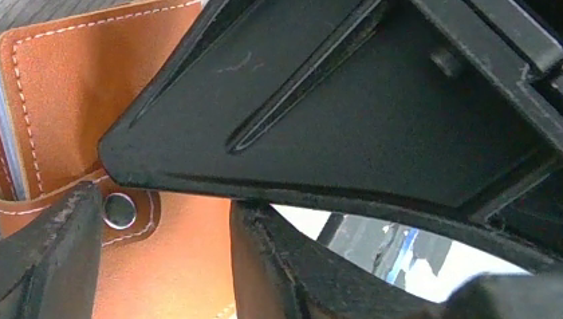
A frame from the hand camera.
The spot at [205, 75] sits 12.3cm from the camera.
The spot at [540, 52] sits 9.1cm from the camera.
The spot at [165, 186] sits 12.9cm from the camera.
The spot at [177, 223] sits 16.5cm from the camera.
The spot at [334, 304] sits 7.0cm from the camera.
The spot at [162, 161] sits 12.8cm from the camera.
